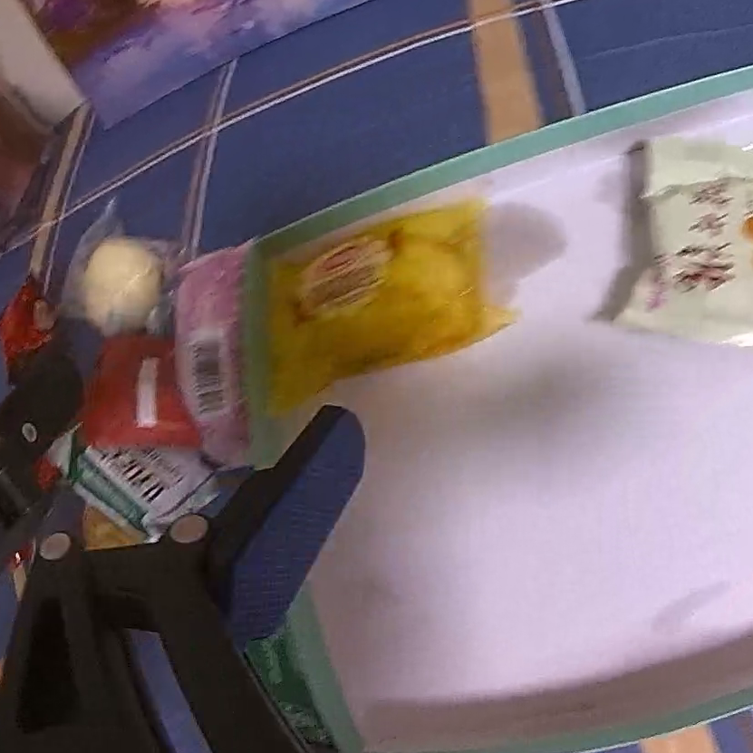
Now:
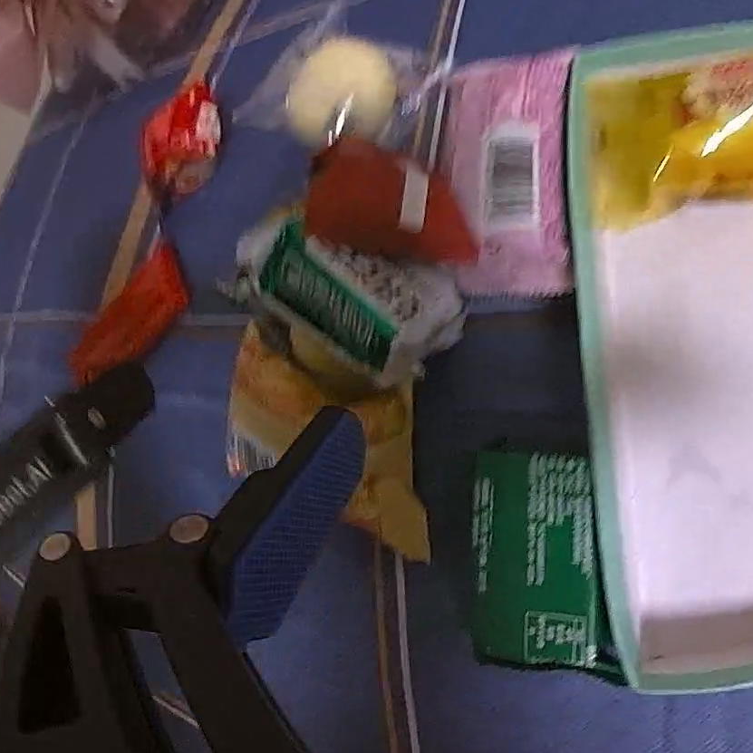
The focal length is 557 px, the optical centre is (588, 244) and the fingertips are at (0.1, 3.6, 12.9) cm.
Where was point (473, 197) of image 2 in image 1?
[189, 393]
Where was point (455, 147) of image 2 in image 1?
[178, 345]
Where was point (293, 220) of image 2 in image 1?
[76, 430]
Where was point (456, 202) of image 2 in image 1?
[180, 397]
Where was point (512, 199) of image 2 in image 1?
[212, 392]
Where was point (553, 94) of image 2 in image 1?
[235, 288]
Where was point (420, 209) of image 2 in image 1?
[151, 411]
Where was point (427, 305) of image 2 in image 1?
[171, 483]
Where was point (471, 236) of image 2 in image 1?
[193, 423]
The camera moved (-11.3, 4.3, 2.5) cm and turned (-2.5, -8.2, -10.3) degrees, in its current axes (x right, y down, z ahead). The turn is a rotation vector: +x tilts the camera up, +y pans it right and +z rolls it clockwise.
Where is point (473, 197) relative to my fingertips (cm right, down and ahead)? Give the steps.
In image 1: (189, 393)
Lens distortion: too large to triangulate
Estimated depth ≈ 19.3 cm
Right of the camera = (x − centre x) × depth ÷ focal length = (473 − 588) × 19.3 ÷ 557 = -4.0 cm
Down from the camera = (y − centre y) × depth ÷ focal length = (197 − 244) × 19.3 ÷ 557 = -1.6 cm
From the fingertips = (right, down, depth) − fingertips = (-4.0, -1.6, 19.3) − (0.1, 3.6, 12.9) = (-4.1, -5.2, 6.4) cm
Between the fingers? no
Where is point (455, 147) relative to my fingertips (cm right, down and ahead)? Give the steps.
In image 1: (178, 345)
Lens distortion: too large to triangulate
Estimated depth ≈ 20.5 cm
Right of the camera ≈ -5.1 cm
Down from the camera ≈ -3.7 cm
From the fingertips = (right, down, depth) − fingertips = (-5.1, -3.7, 20.5) − (0.1, 3.6, 12.9) = (-5.2, -7.3, 7.6) cm
Between the fingers? no
